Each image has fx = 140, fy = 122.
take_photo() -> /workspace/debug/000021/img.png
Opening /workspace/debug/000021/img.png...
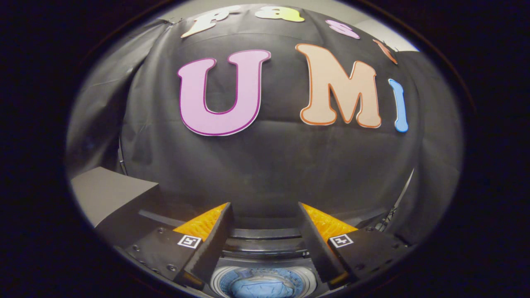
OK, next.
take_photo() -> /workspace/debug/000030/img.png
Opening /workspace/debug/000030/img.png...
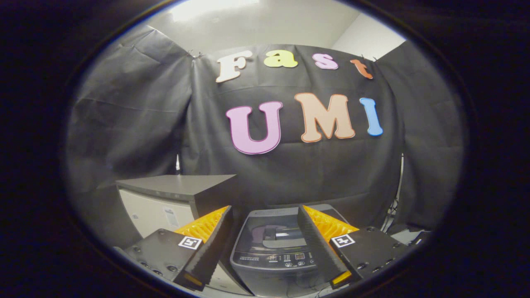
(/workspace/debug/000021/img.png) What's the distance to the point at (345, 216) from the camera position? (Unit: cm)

Its depth is about 43.9cm.

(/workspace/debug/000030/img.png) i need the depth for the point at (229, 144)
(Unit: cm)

The point at (229, 144) sits about 65.9cm away.

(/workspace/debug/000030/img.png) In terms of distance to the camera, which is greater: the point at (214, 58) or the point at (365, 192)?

Farther: the point at (214, 58)

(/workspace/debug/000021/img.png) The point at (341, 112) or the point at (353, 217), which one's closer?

The point at (341, 112) is closer to the camera.

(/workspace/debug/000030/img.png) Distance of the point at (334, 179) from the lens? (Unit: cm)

61.7cm.

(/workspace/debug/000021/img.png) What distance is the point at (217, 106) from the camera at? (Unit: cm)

The camera is 33.5cm from the point at (217, 106).

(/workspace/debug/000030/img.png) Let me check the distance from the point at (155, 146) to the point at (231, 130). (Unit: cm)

About 43.0cm apart.

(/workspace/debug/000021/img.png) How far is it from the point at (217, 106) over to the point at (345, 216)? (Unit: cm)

I get 64.8cm.

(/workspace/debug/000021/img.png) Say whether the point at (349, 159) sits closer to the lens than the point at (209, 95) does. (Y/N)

N

